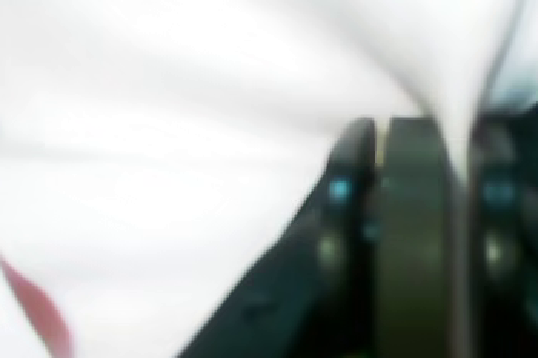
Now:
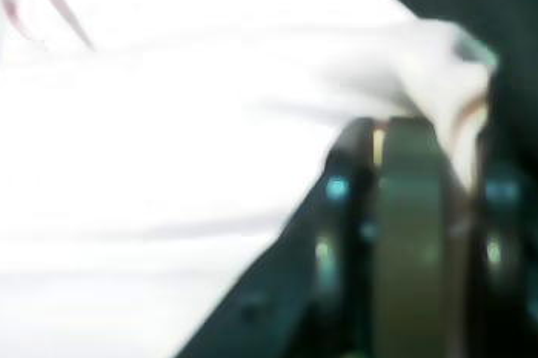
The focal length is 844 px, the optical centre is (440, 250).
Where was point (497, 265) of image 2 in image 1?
on the gripper
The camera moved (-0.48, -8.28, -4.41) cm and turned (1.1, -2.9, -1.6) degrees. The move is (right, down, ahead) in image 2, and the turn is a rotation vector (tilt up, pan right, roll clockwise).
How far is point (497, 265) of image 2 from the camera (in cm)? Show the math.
Match in image 1: it moves with the camera, so can't triangulate
Depth ~ 9.2 cm
